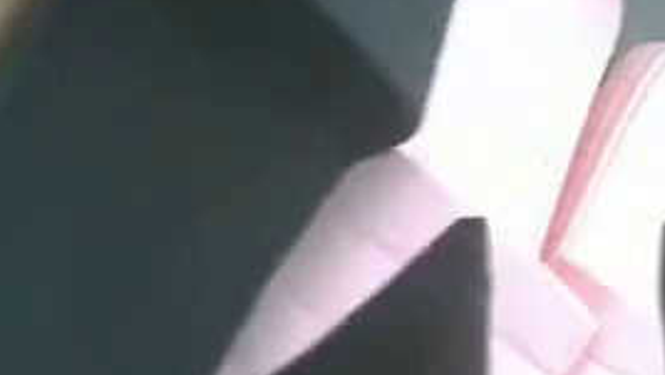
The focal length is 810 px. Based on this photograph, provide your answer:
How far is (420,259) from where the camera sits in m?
0.092

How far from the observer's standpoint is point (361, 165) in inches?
9.00

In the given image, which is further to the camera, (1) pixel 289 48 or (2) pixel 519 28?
(2) pixel 519 28

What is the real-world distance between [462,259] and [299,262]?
13.3cm

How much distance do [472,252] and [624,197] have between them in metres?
0.229

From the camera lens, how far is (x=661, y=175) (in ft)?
1.038

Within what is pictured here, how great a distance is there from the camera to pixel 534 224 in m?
0.268

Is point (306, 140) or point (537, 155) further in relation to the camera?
point (537, 155)

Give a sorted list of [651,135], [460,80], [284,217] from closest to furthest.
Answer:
1. [284,217]
2. [460,80]
3. [651,135]

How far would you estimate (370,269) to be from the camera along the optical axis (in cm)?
21.4

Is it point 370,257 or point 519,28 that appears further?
point 519,28

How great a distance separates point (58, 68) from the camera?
186mm

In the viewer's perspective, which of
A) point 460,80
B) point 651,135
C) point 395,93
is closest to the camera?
point 395,93

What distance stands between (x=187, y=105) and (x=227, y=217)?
29mm

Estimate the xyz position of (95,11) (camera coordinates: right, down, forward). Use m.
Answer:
(-0.050, -0.039, 0.190)

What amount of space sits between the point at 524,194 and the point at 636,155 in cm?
7.0

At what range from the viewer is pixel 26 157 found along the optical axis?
0.184 metres

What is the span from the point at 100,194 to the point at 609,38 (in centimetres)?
19.4

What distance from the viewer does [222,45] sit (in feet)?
0.681

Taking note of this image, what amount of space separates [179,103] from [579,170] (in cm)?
15.2

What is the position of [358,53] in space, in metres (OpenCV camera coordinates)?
(0.007, -0.031, 0.189)

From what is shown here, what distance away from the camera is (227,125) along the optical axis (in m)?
0.210

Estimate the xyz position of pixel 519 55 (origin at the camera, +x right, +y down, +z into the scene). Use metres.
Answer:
(0.063, -0.045, 0.267)
